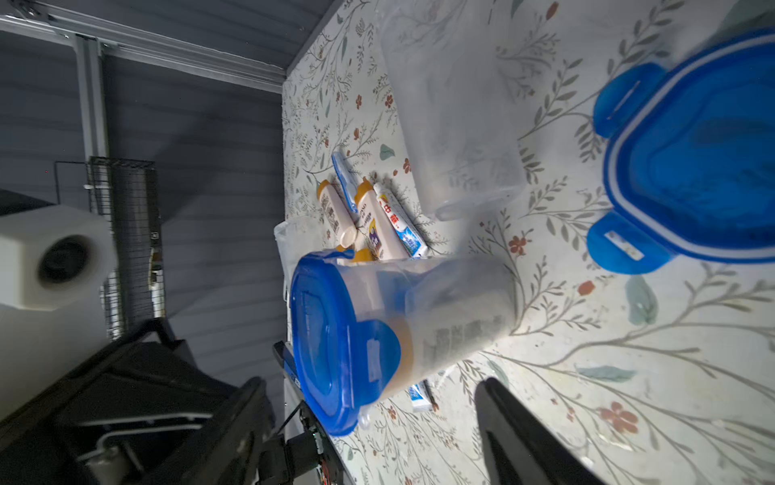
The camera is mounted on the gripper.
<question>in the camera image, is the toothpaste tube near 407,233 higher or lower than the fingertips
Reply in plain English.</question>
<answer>In the camera image, the toothpaste tube near 407,233 appears higher than the fingertips.</answer>
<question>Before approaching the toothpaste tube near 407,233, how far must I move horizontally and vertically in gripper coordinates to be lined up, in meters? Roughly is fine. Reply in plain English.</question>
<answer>The in-plane displacement from the gripper axis to the toothpaste tube near 407,233 amounts to 0.03 m to the right and 0.04 m down.</answer>
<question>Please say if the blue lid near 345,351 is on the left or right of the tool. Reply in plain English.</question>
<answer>For alignment with the blue lid near 345,351, the direction of travel is left.</answer>
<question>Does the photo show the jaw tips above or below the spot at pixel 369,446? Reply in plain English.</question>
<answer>In the photo, the jaw tips are above the spot at pixel 369,446.</answer>
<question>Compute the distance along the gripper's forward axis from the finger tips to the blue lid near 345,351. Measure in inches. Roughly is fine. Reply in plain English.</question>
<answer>Measured along the approach axis, the fingertips are short of the blue lid near 345,351 by 1 in.</answer>
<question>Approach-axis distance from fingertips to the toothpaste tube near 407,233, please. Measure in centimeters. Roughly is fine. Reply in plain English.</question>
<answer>In the gripper's forward direction, the gap from the tips to the toothpaste tube near 407,233 measures 20 cm.</answer>
